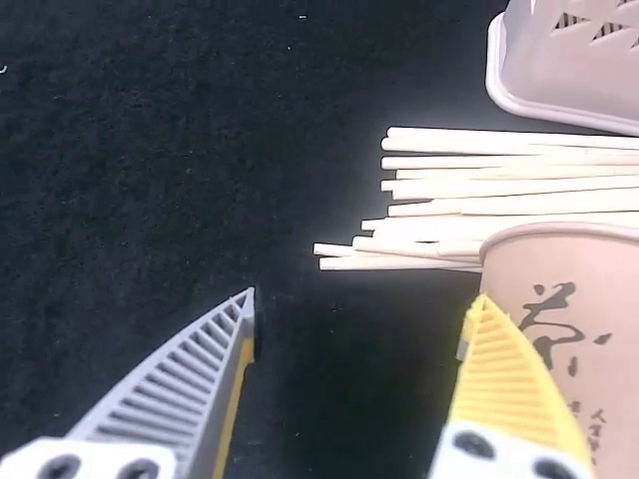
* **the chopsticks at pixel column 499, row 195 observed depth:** 19cm
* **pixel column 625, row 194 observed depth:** 19cm
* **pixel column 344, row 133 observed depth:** 21cm
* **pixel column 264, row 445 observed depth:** 16cm
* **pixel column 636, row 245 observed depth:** 12cm
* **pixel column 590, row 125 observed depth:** 21cm
